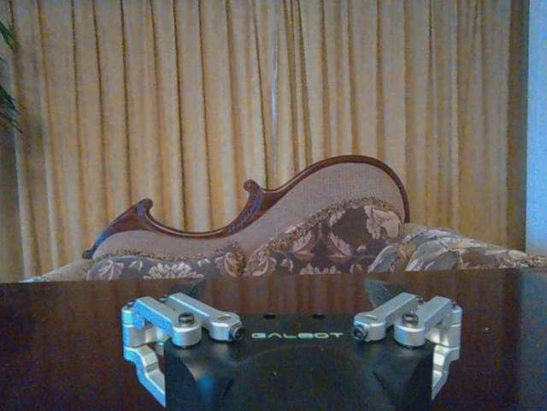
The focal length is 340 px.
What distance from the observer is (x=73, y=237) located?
2.320 metres

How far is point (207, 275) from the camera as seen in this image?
1486 mm

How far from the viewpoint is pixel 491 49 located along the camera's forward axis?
2207 millimetres

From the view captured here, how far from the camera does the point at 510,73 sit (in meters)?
2.190

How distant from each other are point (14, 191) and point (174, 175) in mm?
1110

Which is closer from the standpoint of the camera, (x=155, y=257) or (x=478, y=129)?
(x=155, y=257)

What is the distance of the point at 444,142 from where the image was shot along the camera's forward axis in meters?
2.267

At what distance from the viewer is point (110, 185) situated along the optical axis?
2.283 m

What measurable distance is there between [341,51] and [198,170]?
1.243 meters

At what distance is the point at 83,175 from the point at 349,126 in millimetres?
1845

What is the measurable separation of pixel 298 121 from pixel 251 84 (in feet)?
1.289

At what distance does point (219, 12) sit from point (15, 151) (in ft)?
5.436

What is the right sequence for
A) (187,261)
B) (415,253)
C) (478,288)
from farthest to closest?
(187,261)
(415,253)
(478,288)

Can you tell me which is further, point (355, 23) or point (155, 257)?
point (355, 23)

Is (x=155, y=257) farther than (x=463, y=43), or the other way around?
(x=463, y=43)

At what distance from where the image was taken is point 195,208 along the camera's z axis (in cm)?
228.6

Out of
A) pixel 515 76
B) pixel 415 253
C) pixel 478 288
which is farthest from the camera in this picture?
pixel 515 76

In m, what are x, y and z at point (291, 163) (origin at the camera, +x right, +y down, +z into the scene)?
(0.146, -0.294, 2.239)

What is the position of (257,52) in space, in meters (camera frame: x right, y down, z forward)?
(-0.081, -1.021, 2.192)

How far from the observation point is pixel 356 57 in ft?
7.329

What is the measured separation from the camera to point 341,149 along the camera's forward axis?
2.274 meters

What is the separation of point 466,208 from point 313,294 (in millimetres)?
2183

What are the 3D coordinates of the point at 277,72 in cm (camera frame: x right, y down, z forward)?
(4.9, -89.4, 220.1)
